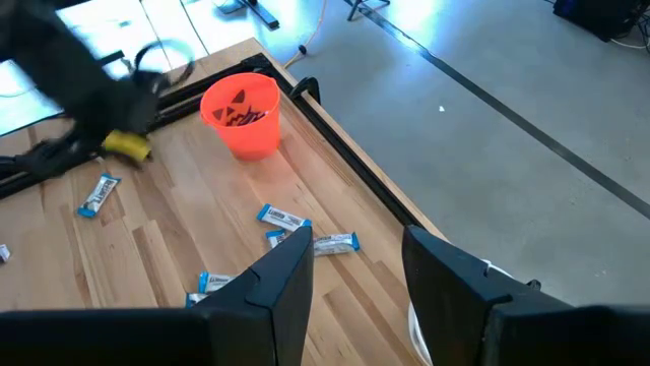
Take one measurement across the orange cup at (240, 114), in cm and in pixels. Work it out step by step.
Actual size ≈ 16.8 cm
Edges: (240, 73), (240, 158)
Size in pixels = 158 - 73 = 85 px
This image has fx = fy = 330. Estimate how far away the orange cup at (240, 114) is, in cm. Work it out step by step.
Distance from the camera = focal length × actual size / size in pixels = 330 × 16.8 / 85 = 65.2 cm
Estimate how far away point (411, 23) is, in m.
2.44
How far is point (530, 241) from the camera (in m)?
1.46
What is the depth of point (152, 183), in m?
0.65
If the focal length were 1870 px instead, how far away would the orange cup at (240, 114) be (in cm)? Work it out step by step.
Distance from the camera = focal length × actual size / size in pixels = 1870 × 16.8 / 85 = 369.6 cm
